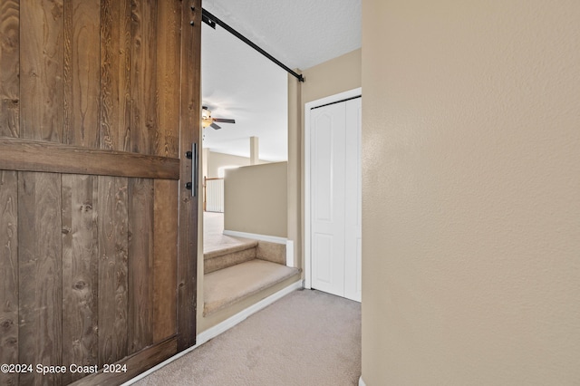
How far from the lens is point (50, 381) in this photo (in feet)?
3.31

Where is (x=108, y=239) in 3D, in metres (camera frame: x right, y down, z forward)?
(-0.92, 0.24, 1.17)

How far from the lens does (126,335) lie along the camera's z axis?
122 cm

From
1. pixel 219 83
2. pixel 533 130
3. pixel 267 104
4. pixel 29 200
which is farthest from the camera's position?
pixel 267 104

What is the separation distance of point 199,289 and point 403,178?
143cm

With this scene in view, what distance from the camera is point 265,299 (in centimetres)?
209

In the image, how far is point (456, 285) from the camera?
71cm

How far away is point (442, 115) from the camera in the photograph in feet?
2.49

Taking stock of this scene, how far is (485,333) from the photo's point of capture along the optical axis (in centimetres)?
65

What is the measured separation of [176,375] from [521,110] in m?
1.87

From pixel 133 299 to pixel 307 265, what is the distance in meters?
1.68

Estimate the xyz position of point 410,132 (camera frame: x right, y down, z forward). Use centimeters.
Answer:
(46, -23, 87)

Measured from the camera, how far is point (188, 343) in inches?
57.8

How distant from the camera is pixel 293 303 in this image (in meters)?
2.18

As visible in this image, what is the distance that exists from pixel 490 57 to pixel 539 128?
0.24 m

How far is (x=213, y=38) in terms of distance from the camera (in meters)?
2.19

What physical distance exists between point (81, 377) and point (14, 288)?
52cm

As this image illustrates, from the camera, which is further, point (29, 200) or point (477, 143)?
point (29, 200)

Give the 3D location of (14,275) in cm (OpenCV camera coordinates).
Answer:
(-111, 34, 93)

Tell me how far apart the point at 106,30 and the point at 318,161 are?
1857 mm

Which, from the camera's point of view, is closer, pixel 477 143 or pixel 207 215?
pixel 477 143

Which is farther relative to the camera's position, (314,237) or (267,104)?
(267,104)

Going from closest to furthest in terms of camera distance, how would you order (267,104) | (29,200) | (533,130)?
(533,130)
(29,200)
(267,104)
